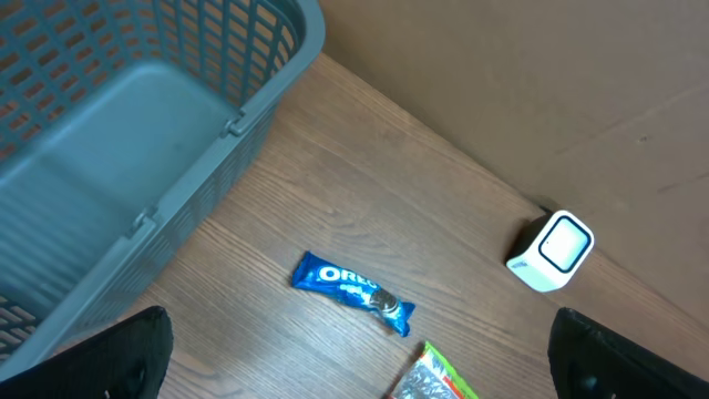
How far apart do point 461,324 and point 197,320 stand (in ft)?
1.329

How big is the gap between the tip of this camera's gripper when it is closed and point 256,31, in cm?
40.0

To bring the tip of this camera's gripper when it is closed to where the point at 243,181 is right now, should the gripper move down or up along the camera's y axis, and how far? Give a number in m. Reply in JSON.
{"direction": "up", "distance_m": 0.065}

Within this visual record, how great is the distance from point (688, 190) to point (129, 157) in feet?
2.693

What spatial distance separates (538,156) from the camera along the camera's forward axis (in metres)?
0.628

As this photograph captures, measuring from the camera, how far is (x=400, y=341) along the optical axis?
1.817 ft

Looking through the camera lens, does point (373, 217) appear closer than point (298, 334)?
No

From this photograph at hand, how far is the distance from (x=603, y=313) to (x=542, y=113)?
0.418m

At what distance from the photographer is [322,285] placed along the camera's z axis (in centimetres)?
51.5

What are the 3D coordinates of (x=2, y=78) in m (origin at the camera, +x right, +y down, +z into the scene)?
(-0.367, -0.128, 0.370)

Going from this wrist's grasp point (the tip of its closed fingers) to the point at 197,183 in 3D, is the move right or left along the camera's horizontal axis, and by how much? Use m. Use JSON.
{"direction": "left", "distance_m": 0.124}

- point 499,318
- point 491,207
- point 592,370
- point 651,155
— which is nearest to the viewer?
point 592,370

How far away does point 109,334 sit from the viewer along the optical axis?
75 millimetres

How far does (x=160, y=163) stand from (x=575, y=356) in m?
0.562

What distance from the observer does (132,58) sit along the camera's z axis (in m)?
0.525

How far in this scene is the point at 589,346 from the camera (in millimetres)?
74

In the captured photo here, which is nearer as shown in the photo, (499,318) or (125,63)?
(125,63)

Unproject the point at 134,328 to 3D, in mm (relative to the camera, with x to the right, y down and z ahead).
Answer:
(-50, 29, 81)

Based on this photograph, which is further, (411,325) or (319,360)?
(411,325)

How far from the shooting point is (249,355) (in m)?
0.488

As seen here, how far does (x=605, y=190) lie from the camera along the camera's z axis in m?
0.608

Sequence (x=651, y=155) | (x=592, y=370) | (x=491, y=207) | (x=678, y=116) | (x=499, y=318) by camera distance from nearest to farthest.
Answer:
(x=592, y=370), (x=678, y=116), (x=651, y=155), (x=499, y=318), (x=491, y=207)

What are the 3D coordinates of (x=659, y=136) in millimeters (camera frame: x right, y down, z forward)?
(418, -89, 490)

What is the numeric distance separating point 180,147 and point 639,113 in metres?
0.650

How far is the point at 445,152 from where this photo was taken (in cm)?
69.3

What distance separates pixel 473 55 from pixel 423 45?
0.272ft

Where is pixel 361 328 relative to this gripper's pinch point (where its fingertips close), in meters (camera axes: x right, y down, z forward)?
(0.008, 0.158, 0.447)
